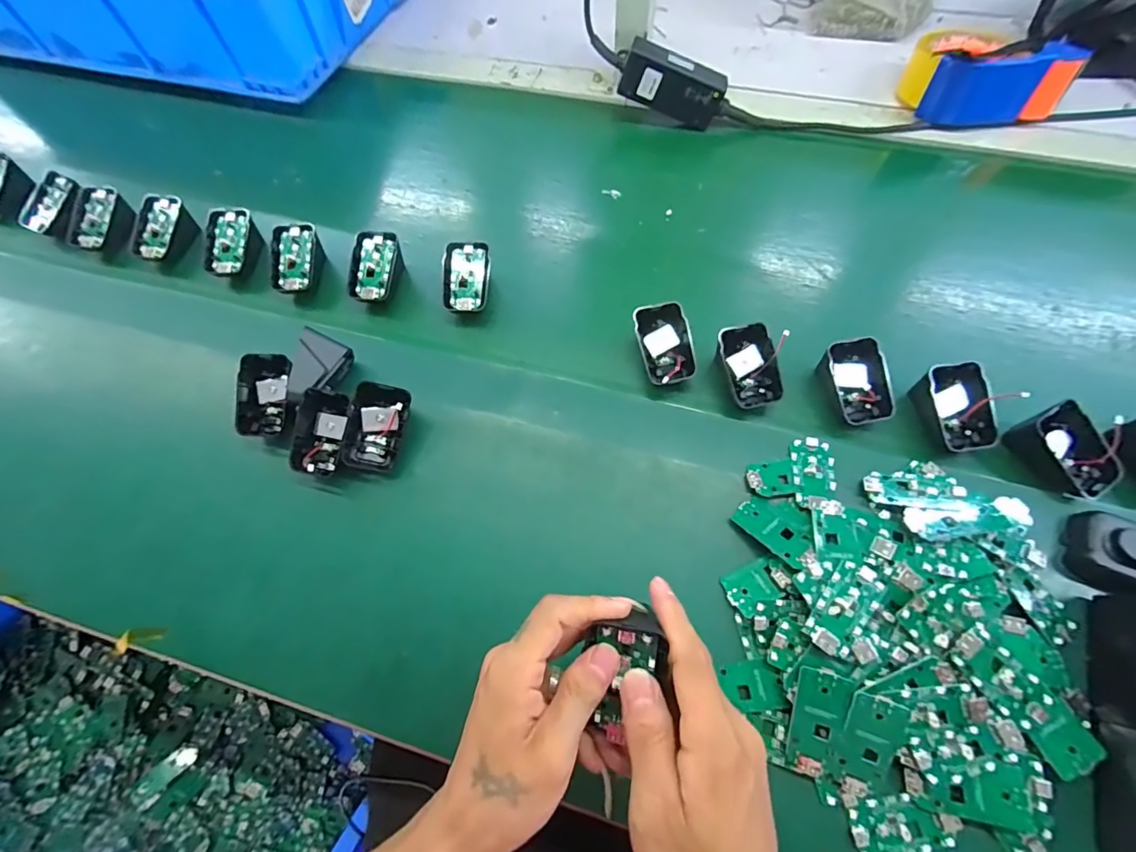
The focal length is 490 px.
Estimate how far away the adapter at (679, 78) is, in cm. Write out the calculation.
Edges: (625, 63), (720, 107)
Physical size ≈ 12.0 cm
Size in the image = √((720 - 625)² + (107 - 63)²) = 105 px
Depth = focal length × physical size / size in the image = 490 × 12.0 / 105 = 56.0 cm
